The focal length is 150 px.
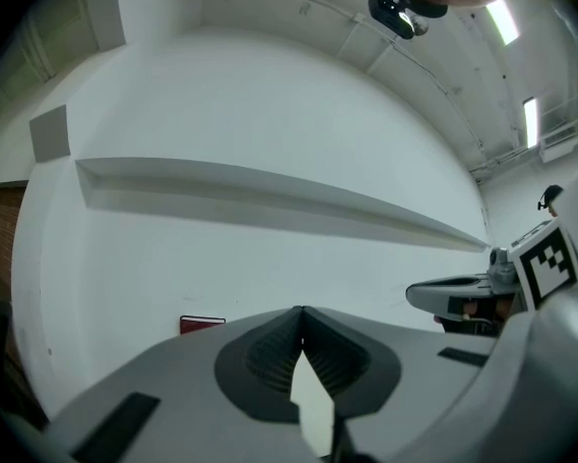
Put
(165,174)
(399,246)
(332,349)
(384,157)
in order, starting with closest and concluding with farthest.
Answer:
1. (332,349)
2. (165,174)
3. (384,157)
4. (399,246)

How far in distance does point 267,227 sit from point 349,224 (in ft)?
1.310

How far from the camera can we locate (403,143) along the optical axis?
2.545 feet

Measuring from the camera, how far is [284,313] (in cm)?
9.7

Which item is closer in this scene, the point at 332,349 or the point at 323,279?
the point at 332,349

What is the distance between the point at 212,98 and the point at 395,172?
0.893 metres

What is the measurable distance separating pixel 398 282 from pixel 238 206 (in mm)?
934

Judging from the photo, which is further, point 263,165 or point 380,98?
point 380,98

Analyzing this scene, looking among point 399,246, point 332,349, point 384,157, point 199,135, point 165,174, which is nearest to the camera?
point 332,349

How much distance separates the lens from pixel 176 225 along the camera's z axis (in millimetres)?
497

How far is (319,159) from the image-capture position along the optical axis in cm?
51.5

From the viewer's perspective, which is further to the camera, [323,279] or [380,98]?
[380,98]

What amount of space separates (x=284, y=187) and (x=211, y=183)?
280mm

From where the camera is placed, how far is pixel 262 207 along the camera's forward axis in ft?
1.987

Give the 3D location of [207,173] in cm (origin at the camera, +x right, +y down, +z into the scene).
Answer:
(-27.5, -19.3, 46.8)

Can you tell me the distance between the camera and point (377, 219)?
77.7 cm

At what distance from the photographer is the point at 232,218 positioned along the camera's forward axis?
1.849 ft

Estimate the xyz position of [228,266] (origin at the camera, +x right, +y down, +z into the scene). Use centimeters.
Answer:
(-21.9, 12.4, 52.8)

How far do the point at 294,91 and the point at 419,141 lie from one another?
1.098m

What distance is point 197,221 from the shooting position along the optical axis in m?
0.524

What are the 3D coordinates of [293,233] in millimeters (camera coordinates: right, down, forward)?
(16, 8, 623)

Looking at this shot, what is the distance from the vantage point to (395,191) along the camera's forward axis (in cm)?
61.9

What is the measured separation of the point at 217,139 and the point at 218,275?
1.484ft
